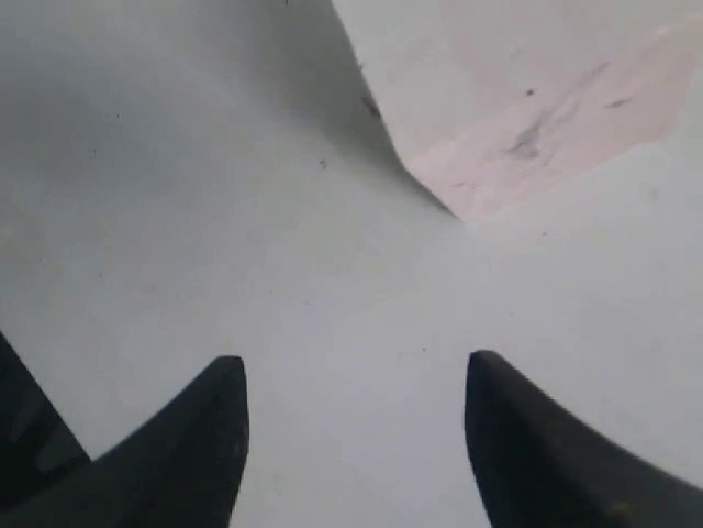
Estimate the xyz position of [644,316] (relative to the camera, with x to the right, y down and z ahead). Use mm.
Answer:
(98, 24, 182)

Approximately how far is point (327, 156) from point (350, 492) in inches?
5.52

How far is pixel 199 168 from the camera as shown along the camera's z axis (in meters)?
0.275

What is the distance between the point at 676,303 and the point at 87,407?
266 mm

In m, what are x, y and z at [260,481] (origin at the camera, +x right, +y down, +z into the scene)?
(-0.037, 0.100, 0.229)

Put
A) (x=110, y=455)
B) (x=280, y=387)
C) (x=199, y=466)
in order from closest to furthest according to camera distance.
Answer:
(x=110, y=455)
(x=199, y=466)
(x=280, y=387)

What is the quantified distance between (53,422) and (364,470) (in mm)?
201

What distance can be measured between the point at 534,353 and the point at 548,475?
0.104 metres

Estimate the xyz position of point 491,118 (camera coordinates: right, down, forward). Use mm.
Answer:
(34, -30, 132)

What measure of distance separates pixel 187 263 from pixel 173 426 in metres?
0.180

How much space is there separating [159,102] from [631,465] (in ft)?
0.925

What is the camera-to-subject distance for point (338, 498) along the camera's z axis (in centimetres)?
21.4

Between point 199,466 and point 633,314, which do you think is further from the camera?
point 633,314

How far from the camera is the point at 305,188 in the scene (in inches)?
9.70

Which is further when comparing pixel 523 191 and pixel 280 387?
pixel 280 387

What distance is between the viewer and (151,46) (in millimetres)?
305

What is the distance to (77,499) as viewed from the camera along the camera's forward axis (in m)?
0.067

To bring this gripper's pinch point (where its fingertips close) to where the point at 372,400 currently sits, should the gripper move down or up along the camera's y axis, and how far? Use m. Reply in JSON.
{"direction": "down", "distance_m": 0.029}

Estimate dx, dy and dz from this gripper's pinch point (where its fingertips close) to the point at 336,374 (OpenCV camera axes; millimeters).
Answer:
(-7, 21, 104)

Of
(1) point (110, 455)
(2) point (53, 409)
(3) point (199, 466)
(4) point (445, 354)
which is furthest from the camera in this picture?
(2) point (53, 409)

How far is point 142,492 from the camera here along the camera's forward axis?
8.3cm

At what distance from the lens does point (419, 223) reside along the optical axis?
0.725 ft

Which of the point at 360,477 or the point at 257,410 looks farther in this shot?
the point at 257,410

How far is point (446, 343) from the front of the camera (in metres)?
0.208

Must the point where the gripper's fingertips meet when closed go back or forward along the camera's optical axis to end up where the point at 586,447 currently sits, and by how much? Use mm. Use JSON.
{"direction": "back", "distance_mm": 38}

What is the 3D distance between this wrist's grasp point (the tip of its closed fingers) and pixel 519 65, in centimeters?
8.6

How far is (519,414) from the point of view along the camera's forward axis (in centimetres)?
9.9
